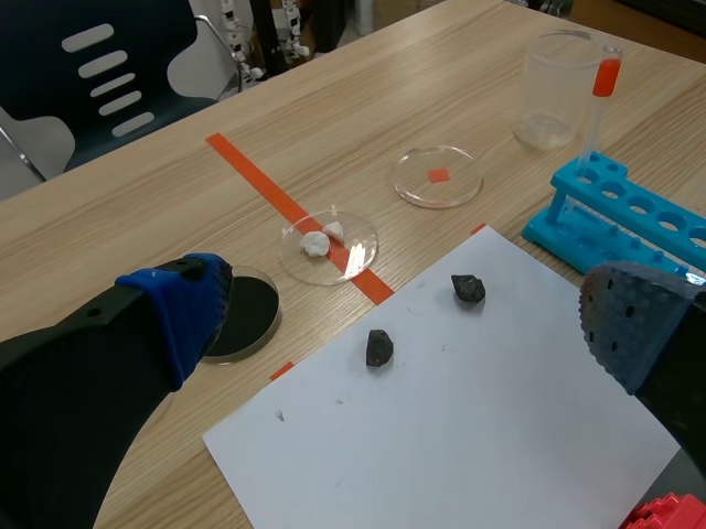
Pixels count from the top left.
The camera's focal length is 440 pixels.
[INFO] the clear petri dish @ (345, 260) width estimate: 0.09m.
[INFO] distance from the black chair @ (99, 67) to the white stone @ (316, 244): 0.88m.
